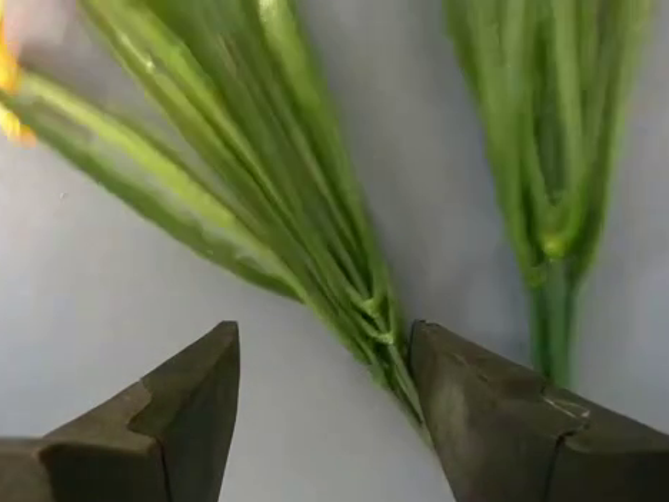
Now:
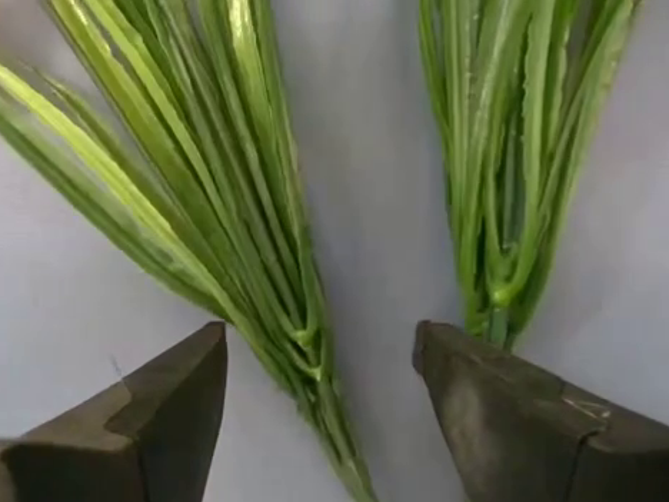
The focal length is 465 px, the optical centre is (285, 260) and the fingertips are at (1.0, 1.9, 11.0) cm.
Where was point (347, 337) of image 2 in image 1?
[416, 302]
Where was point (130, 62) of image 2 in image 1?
[175, 69]
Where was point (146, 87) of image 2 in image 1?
[193, 91]
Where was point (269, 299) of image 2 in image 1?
[334, 273]
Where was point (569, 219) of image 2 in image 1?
[623, 153]
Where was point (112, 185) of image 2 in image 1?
[173, 188]
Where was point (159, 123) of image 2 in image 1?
[207, 123]
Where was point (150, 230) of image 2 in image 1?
[212, 224]
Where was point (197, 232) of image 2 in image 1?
[255, 219]
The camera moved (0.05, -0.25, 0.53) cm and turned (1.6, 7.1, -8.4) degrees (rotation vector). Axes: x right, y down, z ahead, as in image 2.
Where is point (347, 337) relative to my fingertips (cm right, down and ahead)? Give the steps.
Same point in image 1: (416, 302)
Lens distortion: small
Corrected for the turn = (416, 302) rotated by (-1.6, -7.1, 8.4) degrees = (348, 328)
Parallax in y = 328 − 337 = -9 px, too small to triangulate
Depth ≈ 10.9 cm
Right of the camera = (x − centre x) × depth ÷ focal length = (347 − 285) × 10.9 ÷ 465 = 1.5 cm
Down from the camera = (y − centre y) × depth ÷ focal length = (337 − 260) × 10.9 ÷ 465 = 1.8 cm
Offset = (right, down, depth) − fingertips = (1.5, 1.8, 10.9) − (1.0, 1.9, 11.0) = (0.5, -0.1, -0.1) cm
If I closed now, would that point be between the fingertips? yes
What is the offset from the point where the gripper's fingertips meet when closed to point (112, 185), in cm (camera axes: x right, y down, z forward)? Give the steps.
Same point in image 1: (173, 188)
Lens distortion: small
Corrected for the turn = (173, 188) rotated by (-1.6, -7.1, 8.4) degrees = (122, 178)
Parallax in x = 122 − 112 = 10 px
Pixels from centre = 122 − 285 = -163 px
Depth = (focal length × move right − pixels from centre × move ahead) ÷ parallax = (465 × 0.05 − (-163) × 0.53) ÷ 10 = (23.25 − (-86.39)) ÷ 10 = 109.64 ÷ 10 = 11.0 cm
Right of the camera = (x − centre x) × depth ÷ focal length = (112 − 285) × 11.0 ÷ 465 = -4.1 cm
Down from the camera = (y − centre y) × depth ÷ focal length = (185 − 260) × 11.0 ÷ 465 = -1.8 cm
Offset = (right, down, depth) − fingertips = (-4.1, -1.8, 11.0) − (1.0, 1.9, 11.0) = (-5.1, -3.7, 0.0) cm
If I closed now, would that point be between the fingertips? no
